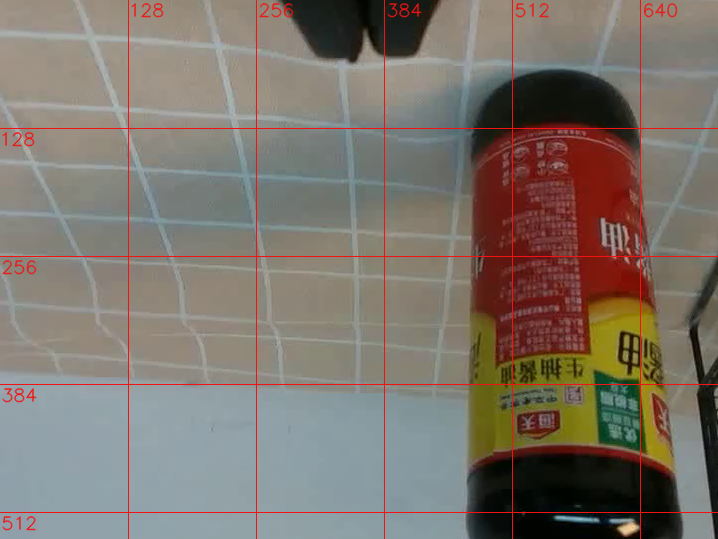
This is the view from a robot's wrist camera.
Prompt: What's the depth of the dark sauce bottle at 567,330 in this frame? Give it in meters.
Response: 0.288 meters

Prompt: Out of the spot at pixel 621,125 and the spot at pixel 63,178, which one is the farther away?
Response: the spot at pixel 63,178

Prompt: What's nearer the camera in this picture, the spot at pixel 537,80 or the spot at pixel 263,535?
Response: the spot at pixel 537,80

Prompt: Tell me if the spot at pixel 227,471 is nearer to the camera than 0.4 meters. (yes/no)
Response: no

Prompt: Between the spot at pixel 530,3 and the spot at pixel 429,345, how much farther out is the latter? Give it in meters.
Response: 0.234 meters

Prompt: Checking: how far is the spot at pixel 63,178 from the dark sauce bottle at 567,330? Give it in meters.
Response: 0.285 meters

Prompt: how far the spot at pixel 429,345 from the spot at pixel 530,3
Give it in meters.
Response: 0.279 meters

